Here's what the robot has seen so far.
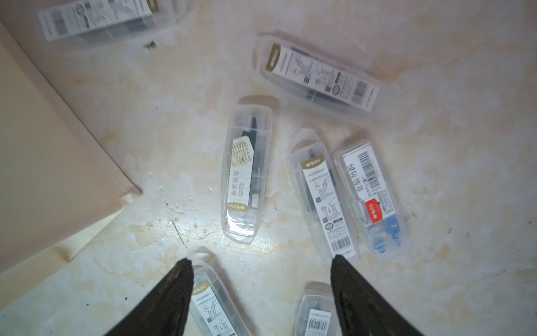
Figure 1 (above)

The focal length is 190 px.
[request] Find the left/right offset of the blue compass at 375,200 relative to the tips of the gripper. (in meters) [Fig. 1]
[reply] Right 0.121 meters.
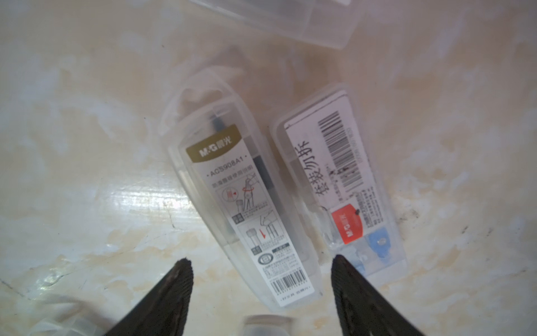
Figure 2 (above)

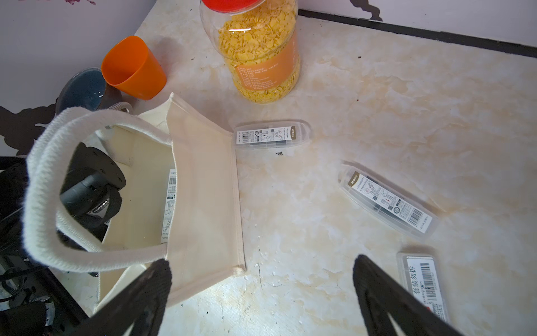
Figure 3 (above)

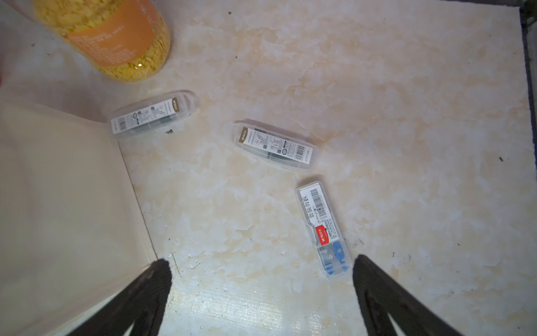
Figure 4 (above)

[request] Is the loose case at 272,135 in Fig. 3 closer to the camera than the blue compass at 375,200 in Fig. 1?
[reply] No.
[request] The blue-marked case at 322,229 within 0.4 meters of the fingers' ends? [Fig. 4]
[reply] Yes.
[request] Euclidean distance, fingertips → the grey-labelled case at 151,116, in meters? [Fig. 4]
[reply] 0.306 meters.
